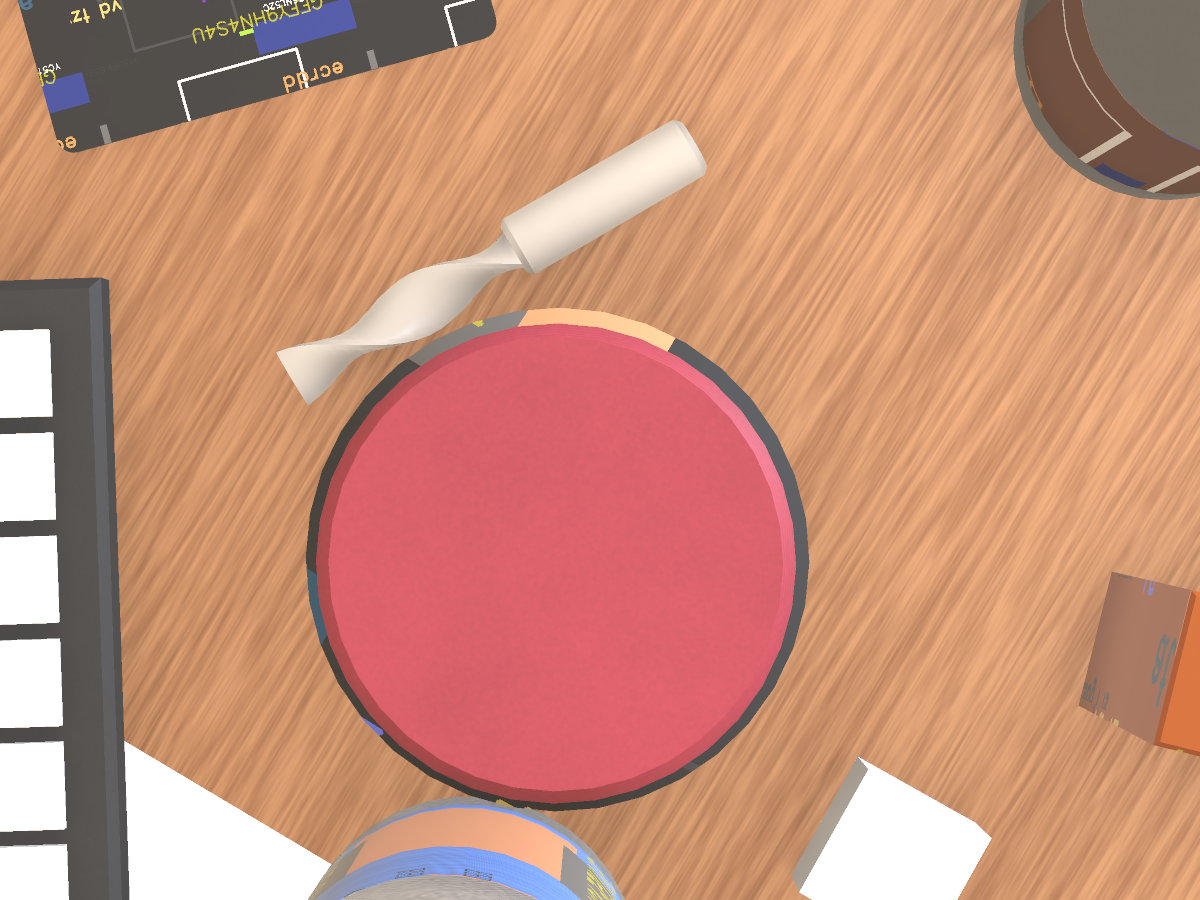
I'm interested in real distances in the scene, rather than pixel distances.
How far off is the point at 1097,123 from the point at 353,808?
0.190 meters

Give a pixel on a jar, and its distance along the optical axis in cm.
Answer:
(557, 559), 49.5 cm

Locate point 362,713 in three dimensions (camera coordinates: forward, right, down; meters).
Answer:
(0.514, -0.036, 0.040)

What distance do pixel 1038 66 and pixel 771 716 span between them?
5.18 inches

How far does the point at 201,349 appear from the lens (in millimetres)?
635

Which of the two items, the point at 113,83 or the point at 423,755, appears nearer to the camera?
the point at 423,755

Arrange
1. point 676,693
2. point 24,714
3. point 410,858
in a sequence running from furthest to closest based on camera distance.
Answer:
point 24,714, point 410,858, point 676,693

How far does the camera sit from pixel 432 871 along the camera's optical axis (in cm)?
52.1

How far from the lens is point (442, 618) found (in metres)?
0.495

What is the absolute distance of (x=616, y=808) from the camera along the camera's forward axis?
0.635 m

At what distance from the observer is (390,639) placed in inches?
19.48

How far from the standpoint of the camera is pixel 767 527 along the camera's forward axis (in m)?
0.495

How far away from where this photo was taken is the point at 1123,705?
23.07 inches

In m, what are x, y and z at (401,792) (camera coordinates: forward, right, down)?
(0.635, -0.037, 0.065)

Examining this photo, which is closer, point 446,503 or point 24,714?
point 446,503

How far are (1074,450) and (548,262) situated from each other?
0.346 ft

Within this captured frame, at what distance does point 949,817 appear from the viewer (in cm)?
61.0

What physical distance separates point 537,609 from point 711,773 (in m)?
0.149
